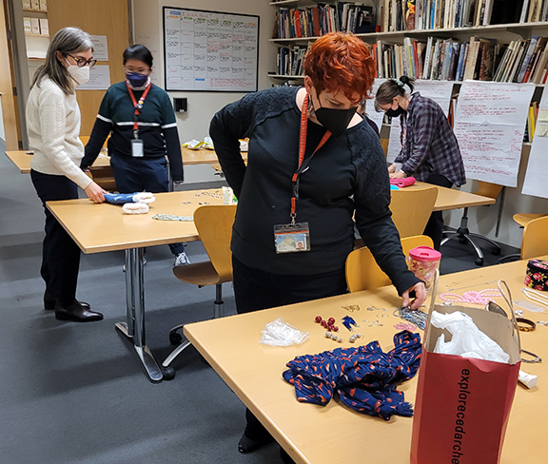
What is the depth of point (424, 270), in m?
1.543
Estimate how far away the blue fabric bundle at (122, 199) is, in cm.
254.1
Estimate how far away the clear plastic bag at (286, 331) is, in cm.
126.5
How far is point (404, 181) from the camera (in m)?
3.305
